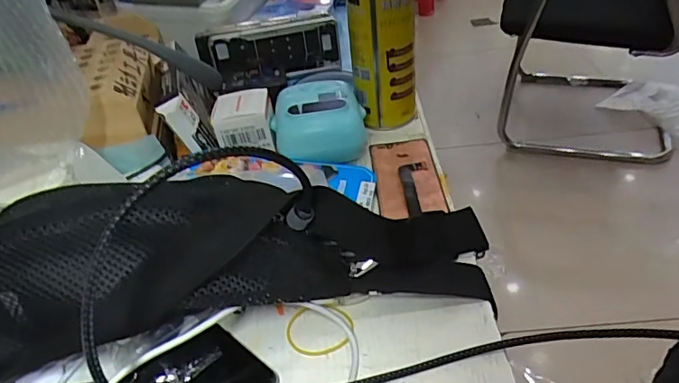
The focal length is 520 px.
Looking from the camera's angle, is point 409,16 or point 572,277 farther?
point 572,277

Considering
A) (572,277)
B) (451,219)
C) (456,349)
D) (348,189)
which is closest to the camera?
(456,349)

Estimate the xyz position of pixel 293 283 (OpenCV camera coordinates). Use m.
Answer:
(-0.028, 0.057, 0.324)

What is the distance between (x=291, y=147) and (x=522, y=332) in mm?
1019

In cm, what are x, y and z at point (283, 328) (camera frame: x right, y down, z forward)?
(-3.9, 9.5, 36.2)

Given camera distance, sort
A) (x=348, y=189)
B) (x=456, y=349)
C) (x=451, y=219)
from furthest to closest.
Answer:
(x=348, y=189) → (x=451, y=219) → (x=456, y=349)

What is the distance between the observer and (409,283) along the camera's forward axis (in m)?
0.35

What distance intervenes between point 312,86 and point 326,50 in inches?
5.20

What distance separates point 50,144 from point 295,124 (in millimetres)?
202

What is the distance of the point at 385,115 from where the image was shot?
0.57 metres

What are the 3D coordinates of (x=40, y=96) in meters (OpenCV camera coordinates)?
(-0.245, -0.078, 0.426)

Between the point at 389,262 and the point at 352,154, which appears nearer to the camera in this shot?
the point at 389,262

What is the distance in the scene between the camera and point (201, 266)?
0.30 m

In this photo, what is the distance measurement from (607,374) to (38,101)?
1167 millimetres

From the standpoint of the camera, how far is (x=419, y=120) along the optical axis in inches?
22.55

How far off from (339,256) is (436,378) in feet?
0.31

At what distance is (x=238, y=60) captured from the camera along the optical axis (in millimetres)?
646

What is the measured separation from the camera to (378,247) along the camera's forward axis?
0.34m

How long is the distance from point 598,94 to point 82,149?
226.5 centimetres

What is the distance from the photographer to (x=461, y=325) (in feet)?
1.14

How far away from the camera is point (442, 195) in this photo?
45.7 centimetres

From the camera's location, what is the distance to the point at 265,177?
1.555ft
